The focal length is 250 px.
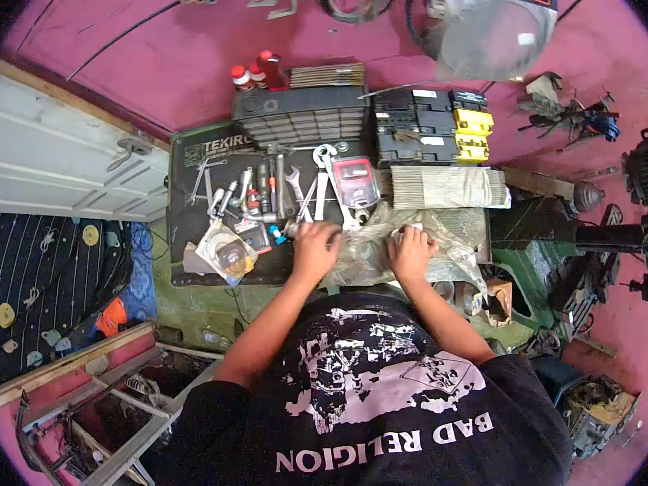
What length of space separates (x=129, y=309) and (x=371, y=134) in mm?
2013

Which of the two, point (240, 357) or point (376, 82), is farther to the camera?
point (376, 82)

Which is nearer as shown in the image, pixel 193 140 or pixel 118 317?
pixel 193 140

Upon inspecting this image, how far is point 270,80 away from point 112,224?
167.6 cm

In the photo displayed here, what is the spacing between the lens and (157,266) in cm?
149.7

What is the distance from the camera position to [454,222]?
0.654 metres

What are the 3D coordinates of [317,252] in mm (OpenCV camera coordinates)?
(-13, 20, 523)

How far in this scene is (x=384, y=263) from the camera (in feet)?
2.170

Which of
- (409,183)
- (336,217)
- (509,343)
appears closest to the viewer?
(409,183)

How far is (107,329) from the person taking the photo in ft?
4.526

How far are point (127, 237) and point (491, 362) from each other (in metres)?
2.128

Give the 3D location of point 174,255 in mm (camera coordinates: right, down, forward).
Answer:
(-480, 40, 701)

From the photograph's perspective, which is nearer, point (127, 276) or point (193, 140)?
point (193, 140)

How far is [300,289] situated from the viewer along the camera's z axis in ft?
1.646

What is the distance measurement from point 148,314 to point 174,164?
54.88 inches

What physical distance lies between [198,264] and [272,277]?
0.779 ft

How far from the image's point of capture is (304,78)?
45.0cm

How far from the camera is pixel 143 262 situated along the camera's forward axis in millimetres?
1519

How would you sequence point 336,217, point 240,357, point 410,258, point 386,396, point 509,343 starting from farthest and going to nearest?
1. point 509,343
2. point 336,217
3. point 410,258
4. point 240,357
5. point 386,396

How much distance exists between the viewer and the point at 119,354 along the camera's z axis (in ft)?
3.363

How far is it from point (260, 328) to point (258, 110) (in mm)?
456

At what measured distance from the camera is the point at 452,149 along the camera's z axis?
578mm

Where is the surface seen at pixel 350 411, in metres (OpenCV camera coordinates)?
(0.027, 0.177, 0.217)
